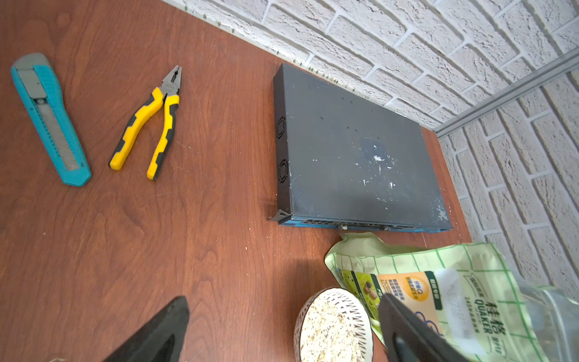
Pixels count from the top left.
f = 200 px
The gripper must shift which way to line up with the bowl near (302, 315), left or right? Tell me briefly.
My answer: right.
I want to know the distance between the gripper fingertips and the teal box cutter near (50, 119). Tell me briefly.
12.5 inches in a straight line.
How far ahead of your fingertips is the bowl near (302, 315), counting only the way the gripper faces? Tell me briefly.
Close to 3.4 inches.
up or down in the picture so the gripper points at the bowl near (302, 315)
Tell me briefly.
Should be down.
